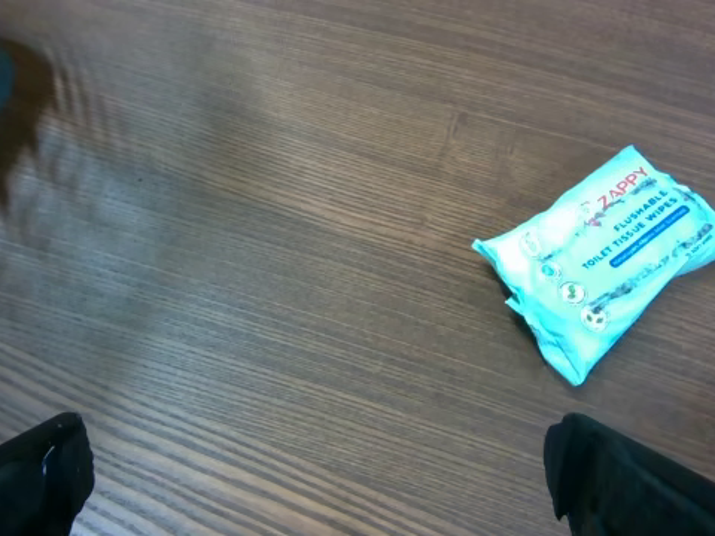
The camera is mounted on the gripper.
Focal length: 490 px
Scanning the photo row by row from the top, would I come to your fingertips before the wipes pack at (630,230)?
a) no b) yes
a)
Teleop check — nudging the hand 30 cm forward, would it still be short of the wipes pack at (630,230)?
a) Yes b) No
b)
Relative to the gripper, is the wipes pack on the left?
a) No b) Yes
a)
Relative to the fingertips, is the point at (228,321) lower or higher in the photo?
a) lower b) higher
b)
